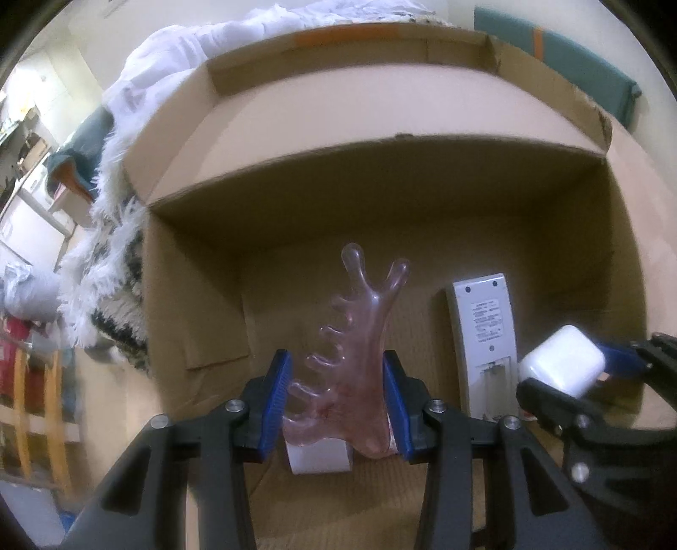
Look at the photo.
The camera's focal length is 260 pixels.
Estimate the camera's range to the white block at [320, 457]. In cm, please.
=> 15.0 cm
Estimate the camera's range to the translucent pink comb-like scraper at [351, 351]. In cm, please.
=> 11.2 cm
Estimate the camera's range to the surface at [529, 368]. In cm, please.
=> 10.8 cm
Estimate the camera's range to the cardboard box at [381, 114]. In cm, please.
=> 10.3 cm
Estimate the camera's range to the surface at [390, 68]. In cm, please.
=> 15.7 cm
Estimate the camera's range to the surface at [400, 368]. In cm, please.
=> 10.2 cm
